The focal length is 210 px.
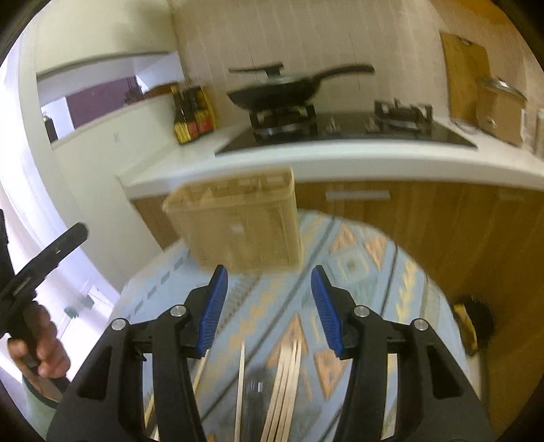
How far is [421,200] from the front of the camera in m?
0.394

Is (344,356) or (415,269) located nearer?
(344,356)

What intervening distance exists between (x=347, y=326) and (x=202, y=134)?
96.5cm

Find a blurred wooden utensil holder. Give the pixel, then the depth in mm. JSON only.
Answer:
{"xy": [237, 224], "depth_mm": 270}

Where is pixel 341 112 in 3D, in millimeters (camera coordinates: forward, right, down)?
(734, 288, -444)

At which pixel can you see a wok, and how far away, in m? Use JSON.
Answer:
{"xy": [275, 93], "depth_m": 0.503}

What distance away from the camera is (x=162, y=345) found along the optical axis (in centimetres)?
5.6

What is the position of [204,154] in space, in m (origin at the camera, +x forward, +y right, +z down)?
(0.591, -0.202, -0.202)

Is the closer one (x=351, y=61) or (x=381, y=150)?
(x=381, y=150)

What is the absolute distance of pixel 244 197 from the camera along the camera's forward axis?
1.051 ft

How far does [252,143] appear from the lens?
54.5cm

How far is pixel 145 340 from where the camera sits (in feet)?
0.199

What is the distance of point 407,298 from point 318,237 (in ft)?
0.634

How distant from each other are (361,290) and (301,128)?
1.622ft

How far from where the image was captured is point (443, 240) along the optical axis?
17.36 inches

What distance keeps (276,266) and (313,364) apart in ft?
0.530

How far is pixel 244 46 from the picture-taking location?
70.7 centimetres

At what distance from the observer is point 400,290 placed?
0.254m

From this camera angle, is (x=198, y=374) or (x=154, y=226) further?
(x=154, y=226)
